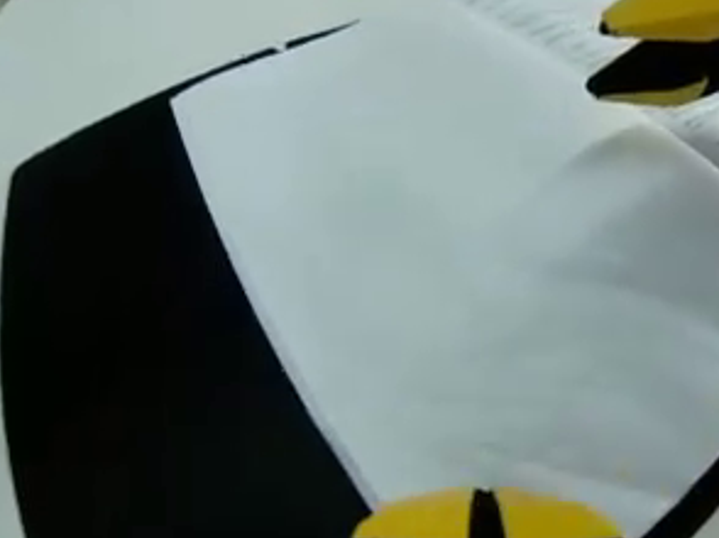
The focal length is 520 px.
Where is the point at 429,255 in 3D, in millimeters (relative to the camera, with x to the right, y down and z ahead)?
(24, -5, 174)

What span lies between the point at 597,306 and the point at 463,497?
0.083 meters

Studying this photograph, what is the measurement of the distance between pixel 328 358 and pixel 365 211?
0.062m

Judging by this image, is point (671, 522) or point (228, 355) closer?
point (671, 522)

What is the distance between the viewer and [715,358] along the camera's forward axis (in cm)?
12.9

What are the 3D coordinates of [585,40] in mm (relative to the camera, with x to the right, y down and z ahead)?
(128, -137, 261)

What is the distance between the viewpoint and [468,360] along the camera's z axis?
0.146 meters

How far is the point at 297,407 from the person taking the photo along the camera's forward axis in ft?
0.480

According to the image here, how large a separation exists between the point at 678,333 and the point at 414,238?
0.095 meters

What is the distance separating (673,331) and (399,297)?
0.291ft

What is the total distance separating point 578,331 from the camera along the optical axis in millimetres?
145

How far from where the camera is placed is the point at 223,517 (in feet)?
0.416

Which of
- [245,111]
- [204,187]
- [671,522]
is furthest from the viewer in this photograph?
[245,111]

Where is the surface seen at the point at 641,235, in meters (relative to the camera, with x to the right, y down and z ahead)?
(0.100, -0.012, 0.164)

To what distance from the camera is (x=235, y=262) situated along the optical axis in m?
0.185

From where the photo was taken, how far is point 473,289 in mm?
161

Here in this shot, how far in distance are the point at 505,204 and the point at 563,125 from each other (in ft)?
0.194

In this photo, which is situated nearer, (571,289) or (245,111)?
(571,289)

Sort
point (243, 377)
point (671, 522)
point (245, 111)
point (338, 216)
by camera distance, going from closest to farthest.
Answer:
point (671, 522) < point (243, 377) < point (338, 216) < point (245, 111)

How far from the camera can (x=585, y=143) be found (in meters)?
0.200

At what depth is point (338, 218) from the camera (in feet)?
0.628

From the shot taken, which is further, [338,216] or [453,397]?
[338,216]

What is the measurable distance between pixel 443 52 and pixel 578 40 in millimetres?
83
